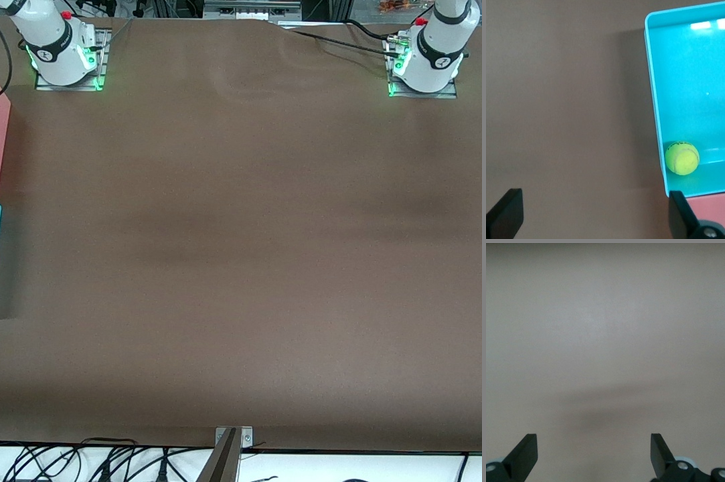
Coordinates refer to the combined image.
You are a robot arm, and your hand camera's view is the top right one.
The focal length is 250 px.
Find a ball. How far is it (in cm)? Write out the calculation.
Location: (682, 157)
Opposite edges: (664, 158), (699, 158)
Size in the image = 699 − 664 = 35 px
Physical size ≈ 6.6 cm
Depth = focal length × physical size / size in the image = 250 × 6.6 / 35 = 47.1 cm
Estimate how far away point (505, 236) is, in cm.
12.5
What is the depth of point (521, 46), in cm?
48.8
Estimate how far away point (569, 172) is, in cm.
53.1
